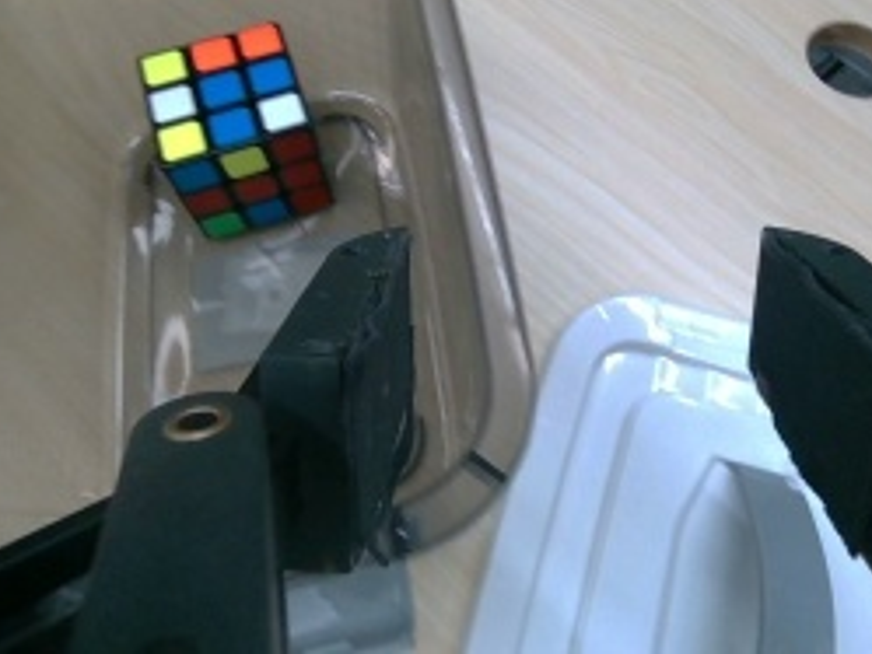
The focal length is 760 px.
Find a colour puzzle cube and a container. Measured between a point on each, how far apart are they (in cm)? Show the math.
Colour puzzle cube: at (225, 106), depth ≈ 28.4 cm
Container: at (19, 302), depth ≈ 27.0 cm
Gap in the image plane ≈ 10.0 cm
Depth gap = 28.4 - 27.0 = 1.4 cm
Straight-line distance = √(gap in the image plane² + depth gap²) = √(10.0² + 1.4²) = 10.1 cm
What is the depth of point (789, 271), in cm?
9.0
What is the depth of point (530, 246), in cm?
33.2
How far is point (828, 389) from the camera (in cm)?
8.1
